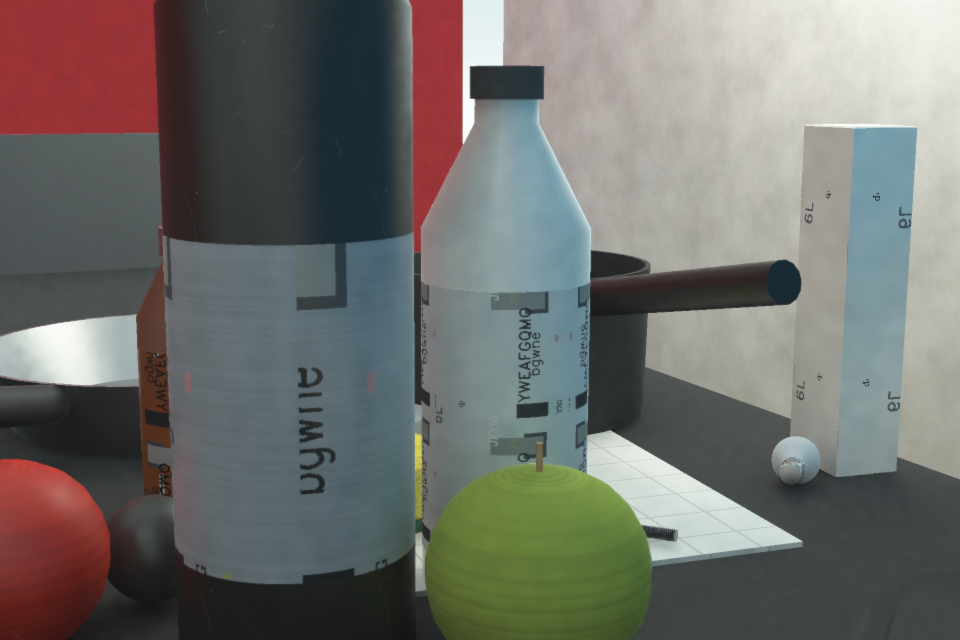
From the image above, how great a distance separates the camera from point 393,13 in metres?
0.429

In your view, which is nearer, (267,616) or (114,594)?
(267,616)

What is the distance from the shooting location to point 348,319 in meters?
0.430

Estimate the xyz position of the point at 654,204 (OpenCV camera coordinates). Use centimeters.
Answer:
(18.7, -12.4, 139.0)

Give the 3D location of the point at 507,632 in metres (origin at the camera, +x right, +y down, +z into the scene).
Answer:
(0.009, 0.103, 0.428)

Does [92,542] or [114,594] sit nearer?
[92,542]

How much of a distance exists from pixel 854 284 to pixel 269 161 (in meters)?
0.382

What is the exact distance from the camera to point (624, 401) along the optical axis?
798 millimetres

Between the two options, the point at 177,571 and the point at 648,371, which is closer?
the point at 177,571

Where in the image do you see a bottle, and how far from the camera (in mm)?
[502, 300], 501 mm

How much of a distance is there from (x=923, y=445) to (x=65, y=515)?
2.557ft

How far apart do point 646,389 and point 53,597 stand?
53.0cm

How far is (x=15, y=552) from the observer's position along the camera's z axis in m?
0.447

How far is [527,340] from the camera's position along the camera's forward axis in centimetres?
50.4

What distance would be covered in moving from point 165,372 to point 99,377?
0.316m

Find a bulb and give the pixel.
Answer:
(796,460)

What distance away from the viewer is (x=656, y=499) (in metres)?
0.659

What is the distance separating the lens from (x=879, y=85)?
107.0cm

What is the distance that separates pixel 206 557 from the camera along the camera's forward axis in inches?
17.56
